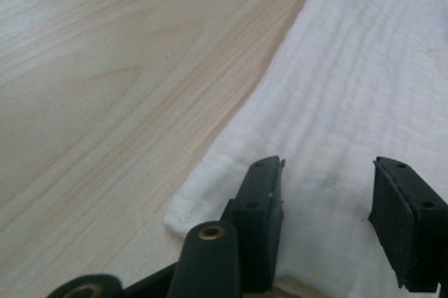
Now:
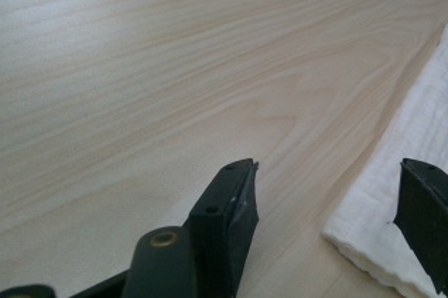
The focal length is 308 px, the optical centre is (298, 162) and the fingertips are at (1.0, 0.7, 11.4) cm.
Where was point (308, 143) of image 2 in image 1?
[160, 98]
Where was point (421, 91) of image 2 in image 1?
out of view
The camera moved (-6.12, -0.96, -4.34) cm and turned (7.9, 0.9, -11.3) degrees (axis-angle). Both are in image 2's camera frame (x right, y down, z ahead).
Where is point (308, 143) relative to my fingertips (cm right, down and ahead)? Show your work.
Match in image 1: (160, 98)
Lens distortion: small
Without the rotation = (160, 98) rotated by (-7.9, -0.9, 11.3) degrees = (169, 115)
Disparity in x = 169 - 308 = -139 px
Pixels from centre = 169 - 298 = -129 px
Depth = (focal length * move right - pixels from centre * move ahead) / disparity = (308 * (-6.12) - (-129) * (-4.34)) / (-139) = (-1884.96 - 559.86) / (-139) = -2444.82 / (-139) = 17.6 cm
Right of the camera = (x - centre x) * depth / focal length = (308 - 298) * 17.6 / 308 = 0.6 cm
Down from the camera = (y - centre y) * depth / focal length = (143 - 162) * 17.6 / 308 = -1.1 cm
From the fingertips = (right, down, depth) - fingertips = (0.6, -1.1, 17.6) - (1.0, 0.7, 11.4) = (-0.4, -1.8, 6.2) cm
If I closed now, would that point be between the fingertips? no
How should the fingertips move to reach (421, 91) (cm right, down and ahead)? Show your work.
Match in image 1: out of view, so can't triangulate
Depth ~ 22.1 cm
Right of the camera = (x - centre x) * depth / focal length = (421 - 298) * 22.1 / 308 = 8.8 cm
Down from the camera = (y - centre y) * depth / focal length = (91 - 162) * 22.1 / 308 = -5.1 cm
From the fingertips = (right, down, depth) - fingertips = (8.8, -5.1, 22.1) - (1.0, 0.7, 11.4) = (7.8, -5.8, 10.7) cm
If I closed now, would that point be between the fingertips? no
